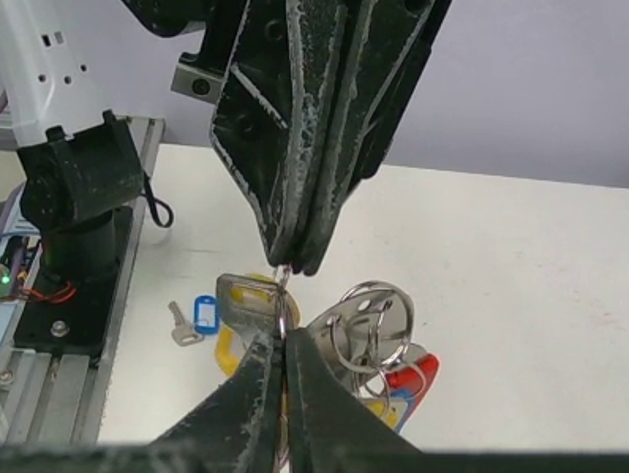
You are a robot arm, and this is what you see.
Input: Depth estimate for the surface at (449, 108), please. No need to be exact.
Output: Around 831 mm.
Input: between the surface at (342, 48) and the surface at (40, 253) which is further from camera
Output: The surface at (40, 253).
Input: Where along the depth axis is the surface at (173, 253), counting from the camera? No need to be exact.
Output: Around 594 mm.
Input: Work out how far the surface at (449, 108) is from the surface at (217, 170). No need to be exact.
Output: Around 324 mm.
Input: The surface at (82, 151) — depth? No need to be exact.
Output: Around 456 mm.
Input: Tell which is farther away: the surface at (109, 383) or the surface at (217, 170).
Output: The surface at (217, 170).
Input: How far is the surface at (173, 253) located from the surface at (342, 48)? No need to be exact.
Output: Around 456 mm.
